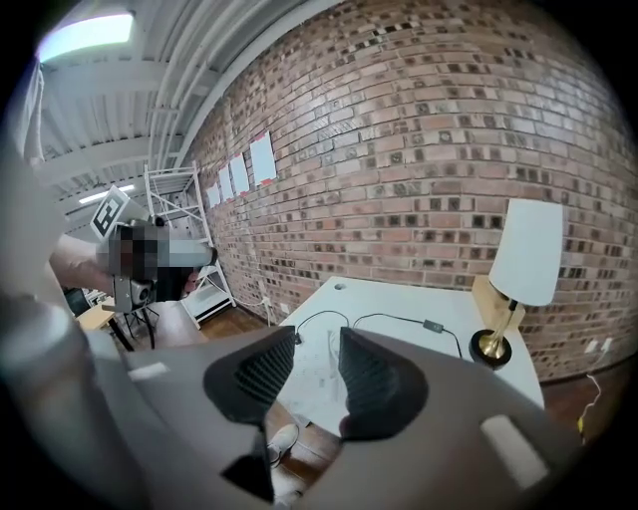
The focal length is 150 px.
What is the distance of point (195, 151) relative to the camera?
1.365 metres

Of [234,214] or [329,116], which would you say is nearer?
[329,116]

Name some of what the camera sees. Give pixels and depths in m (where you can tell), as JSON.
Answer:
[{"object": "black cord", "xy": [396, 316]}, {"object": "small wooden box", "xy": [486, 300]}, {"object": "lamp", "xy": [527, 255]}, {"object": "brick wall", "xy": [419, 150], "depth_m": 0.426}]

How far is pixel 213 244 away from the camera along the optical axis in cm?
171.0

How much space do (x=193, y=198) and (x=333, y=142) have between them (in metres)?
2.244

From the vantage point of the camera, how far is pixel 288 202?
0.830m

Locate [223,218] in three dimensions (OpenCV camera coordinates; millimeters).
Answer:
(-943, -334, 1341)

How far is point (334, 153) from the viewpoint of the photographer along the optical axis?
601 millimetres

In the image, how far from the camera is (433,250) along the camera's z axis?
1.685ft

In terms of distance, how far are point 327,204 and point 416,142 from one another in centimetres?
45.6

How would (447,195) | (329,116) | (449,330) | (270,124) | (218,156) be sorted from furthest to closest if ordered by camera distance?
(218,156) > (270,124) > (329,116) > (447,195) > (449,330)

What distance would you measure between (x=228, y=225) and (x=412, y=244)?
148.1 centimetres

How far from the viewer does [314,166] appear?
67.2cm

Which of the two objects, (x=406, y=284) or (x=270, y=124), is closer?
(x=406, y=284)

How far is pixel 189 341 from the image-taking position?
1.277 meters

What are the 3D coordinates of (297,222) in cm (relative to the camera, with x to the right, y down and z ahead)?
(-11.9, -16.8, 84.4)

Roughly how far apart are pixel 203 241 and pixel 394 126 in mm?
2107

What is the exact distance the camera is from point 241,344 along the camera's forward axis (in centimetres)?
7.0
